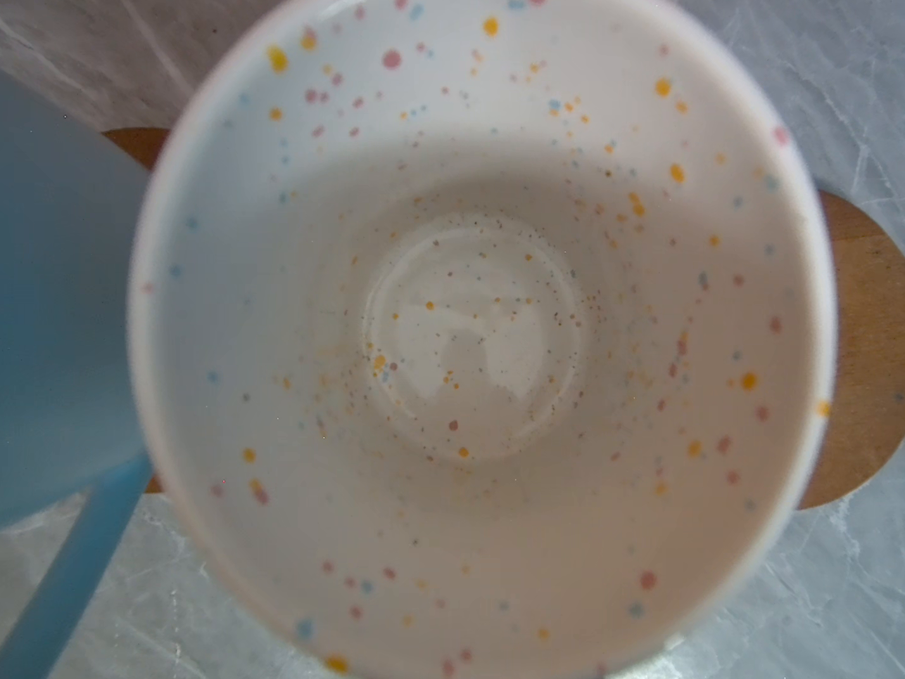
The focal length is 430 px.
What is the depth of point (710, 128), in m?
0.058
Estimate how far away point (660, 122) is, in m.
0.062
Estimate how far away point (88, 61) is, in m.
0.148
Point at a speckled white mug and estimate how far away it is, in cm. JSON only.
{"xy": [481, 303], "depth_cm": 13.8}
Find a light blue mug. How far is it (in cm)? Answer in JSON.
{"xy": [16, 193], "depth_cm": 5.5}
